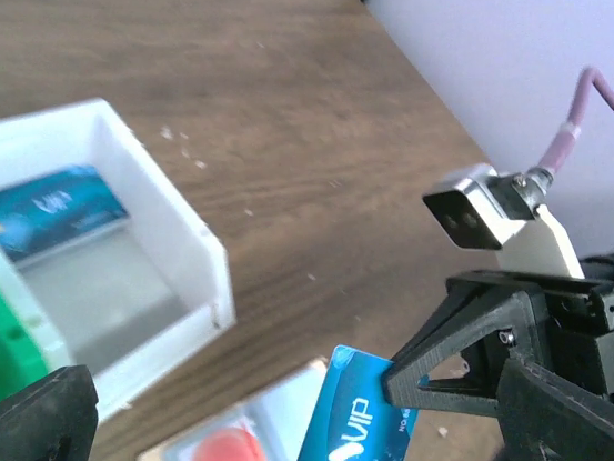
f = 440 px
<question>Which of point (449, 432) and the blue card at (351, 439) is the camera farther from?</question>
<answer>point (449, 432)</answer>
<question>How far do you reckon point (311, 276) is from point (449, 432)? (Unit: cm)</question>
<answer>19</answer>
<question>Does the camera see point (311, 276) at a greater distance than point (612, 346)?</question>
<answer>yes</answer>
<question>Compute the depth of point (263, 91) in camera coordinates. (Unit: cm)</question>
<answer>52</answer>
